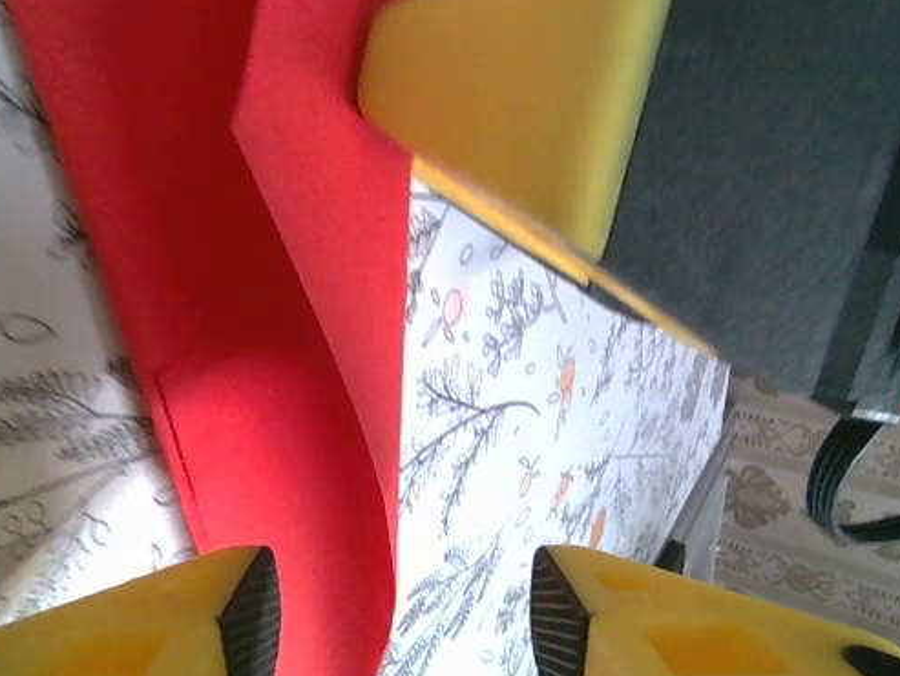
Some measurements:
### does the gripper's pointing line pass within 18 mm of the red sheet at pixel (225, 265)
no

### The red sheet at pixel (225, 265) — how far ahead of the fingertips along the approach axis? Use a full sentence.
In the pointing direction, the distance still to close between the jaws and the red sheet at pixel (225, 265) is 24 mm.

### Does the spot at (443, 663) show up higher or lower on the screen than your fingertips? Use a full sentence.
The spot at (443, 663) is lower in the image.

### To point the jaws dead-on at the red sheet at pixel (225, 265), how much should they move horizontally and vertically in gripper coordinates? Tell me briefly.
The gripper should go 25 mm left and 34 mm up.

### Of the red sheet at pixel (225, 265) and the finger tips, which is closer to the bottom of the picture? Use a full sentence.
The finger tips are closer to the bottom edge than the red sheet at pixel (225, 265).

